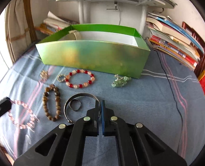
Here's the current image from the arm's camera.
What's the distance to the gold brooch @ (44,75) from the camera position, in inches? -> 6.5 in
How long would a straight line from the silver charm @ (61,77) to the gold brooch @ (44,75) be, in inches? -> 2.1 in
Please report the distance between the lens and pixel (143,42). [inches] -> 5.9 in
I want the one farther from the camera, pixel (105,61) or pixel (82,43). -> Pixel (105,61)
